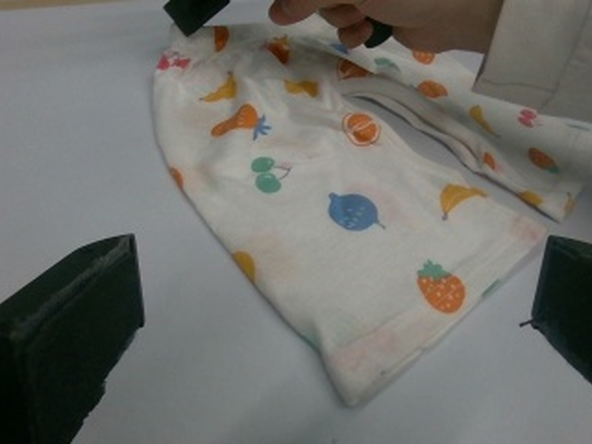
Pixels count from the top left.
Which object lies further away from the lens, the spot at pixel (261,261) or the spot at pixel (404,215)?
Answer:
spot at pixel (404,215)
The spot at pixel (239,378) or the spot at pixel (335,202): which one is farther away from the camera?
Answer:
spot at pixel (335,202)
Which would the camera see as farther away: the spot at pixel (563,400) or the spot at pixel (26,172)?
Answer:
spot at pixel (26,172)
what depth is the spot at pixel (378,169) at
Give it in cm. Round it. Number only.
Answer:
25
Work out how far the spot at pixel (378,169) is from the spot at pixel (563,400). Give it in cm. Round it. Number only.
Answer:
15
Checking: how far is the spot at pixel (239,378) from the spot at pixel (335,202)? Give it in cm. Round it. Number only.
Answer:
11
